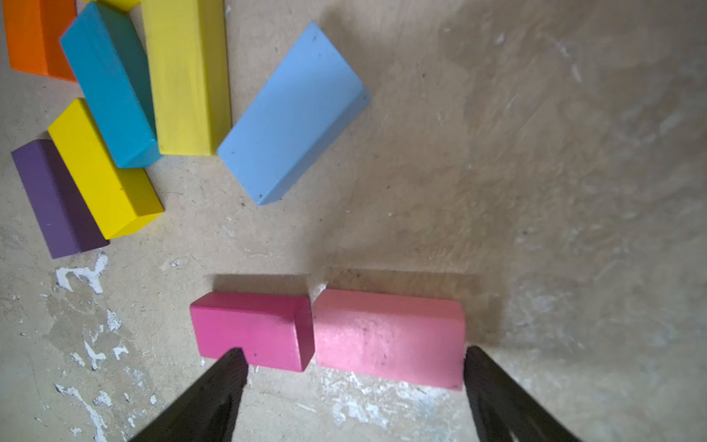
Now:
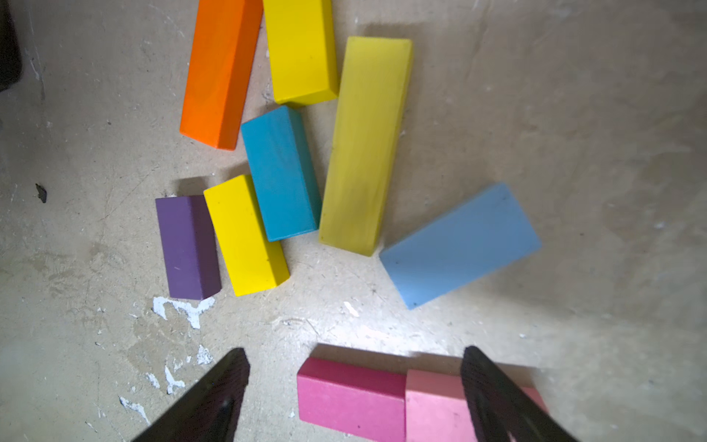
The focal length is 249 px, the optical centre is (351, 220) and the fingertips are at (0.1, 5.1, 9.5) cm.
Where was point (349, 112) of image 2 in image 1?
out of view
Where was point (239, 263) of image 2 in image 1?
[99, 200]
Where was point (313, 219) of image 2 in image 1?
[150, 128]
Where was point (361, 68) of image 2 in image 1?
out of view
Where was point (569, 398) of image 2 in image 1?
[449, 274]
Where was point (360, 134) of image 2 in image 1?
[167, 11]
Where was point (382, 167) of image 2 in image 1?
[196, 43]
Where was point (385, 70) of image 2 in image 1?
out of view
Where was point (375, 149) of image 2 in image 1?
[185, 24]
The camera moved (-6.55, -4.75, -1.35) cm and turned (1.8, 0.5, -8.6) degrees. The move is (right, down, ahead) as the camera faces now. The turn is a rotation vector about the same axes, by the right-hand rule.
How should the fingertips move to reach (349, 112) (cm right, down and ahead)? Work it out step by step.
Match in image 1: out of view, so can't triangulate
Estimated depth ≈ 11.3 cm
Right of the camera ≈ -0.1 cm
Down from the camera ≈ -4.5 cm
Offset = (right, down, depth) − fingertips = (-0.1, -4.5, 11.3) − (0.1, 5.1, 9.5) = (-0.2, -9.6, 1.8) cm
Would the fingertips close on that exact spot? no
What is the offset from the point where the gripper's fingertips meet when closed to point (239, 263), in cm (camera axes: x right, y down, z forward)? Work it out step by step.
Match in image 1: (99, 200)
Lens distortion: small
Corrected for the turn = (99, 200) rotated by (-1.8, -0.5, 8.6) degrees = (101, 170)
Parallax in x = 101 − 239 = -138 px
Pixels from centre = 101 − 351 = -250 px
Depth = (focal length × move right − pixels from centre × move ahead) / parallax = (249 × (-6.55) − (-250) × (-1.35)) / (-138) = (-1630.95 − 337.5) / (-138) = -1968.45 / (-138) = 14.3 cm
Right of the camera ≈ -6.4 cm
Down from the camera ≈ 2.3 cm
Offset = (right, down, depth) − fingertips = (-6.4, 2.3, 14.3) − (0.1, 5.1, 9.5) = (-6.5, -2.8, 4.8) cm
Would the fingertips close on that exact spot? no
